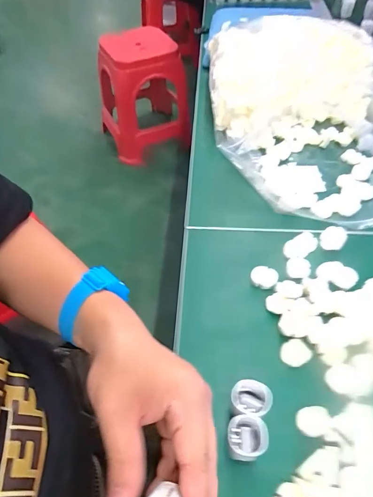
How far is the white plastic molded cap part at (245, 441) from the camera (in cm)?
30.8
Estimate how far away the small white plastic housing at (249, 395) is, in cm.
32.6
